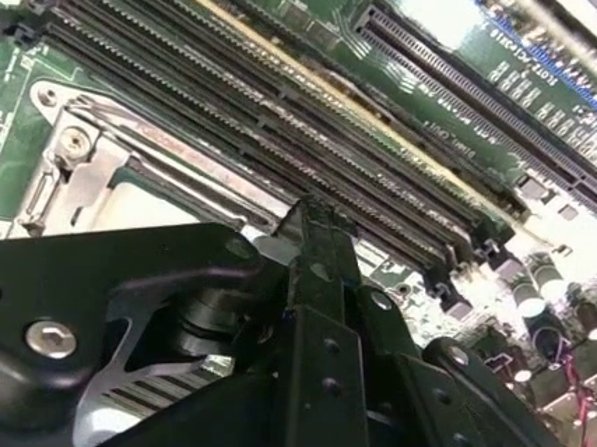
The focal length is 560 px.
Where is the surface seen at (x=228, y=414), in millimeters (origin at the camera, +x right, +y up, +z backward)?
(-10, -26, -75)

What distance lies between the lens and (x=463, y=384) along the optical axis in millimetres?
108

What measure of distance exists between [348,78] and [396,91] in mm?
13

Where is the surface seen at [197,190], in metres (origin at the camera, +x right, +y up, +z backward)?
(-0.030, 0.010, -0.167)

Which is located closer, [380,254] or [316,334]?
[316,334]

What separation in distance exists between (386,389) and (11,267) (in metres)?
0.064

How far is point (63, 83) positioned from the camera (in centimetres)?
15.4

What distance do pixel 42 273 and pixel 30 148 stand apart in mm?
103

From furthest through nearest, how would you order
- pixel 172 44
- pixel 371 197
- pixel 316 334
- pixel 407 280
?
pixel 407 280 > pixel 371 197 > pixel 172 44 > pixel 316 334

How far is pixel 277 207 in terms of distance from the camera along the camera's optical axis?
171mm

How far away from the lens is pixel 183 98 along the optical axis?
0.504 ft

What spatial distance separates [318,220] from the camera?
0.148 metres

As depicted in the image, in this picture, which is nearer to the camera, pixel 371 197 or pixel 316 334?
pixel 316 334

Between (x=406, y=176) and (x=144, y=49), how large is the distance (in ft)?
0.261

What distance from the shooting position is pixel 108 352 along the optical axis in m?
0.090

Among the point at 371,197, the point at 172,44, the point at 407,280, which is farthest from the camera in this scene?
the point at 407,280

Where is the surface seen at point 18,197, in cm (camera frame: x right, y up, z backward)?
(-9.0, 0.8, -17.5)

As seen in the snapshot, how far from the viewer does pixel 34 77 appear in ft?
0.502

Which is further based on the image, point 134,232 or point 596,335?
point 596,335

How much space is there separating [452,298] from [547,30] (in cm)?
10.6

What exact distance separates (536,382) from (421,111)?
11.6 cm

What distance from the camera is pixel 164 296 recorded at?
9.4 centimetres

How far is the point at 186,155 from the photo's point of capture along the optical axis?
0.163m
